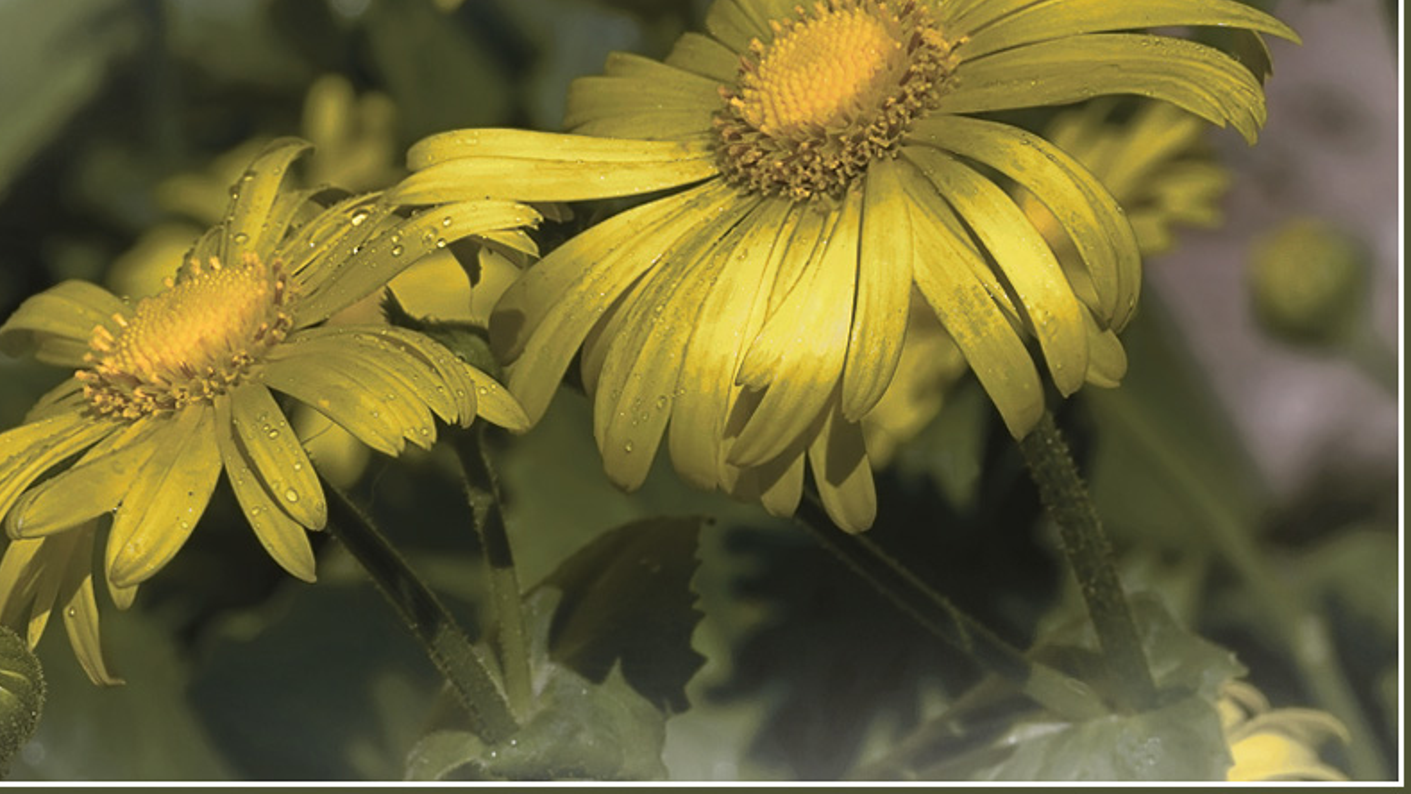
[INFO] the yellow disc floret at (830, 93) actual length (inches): 0.6
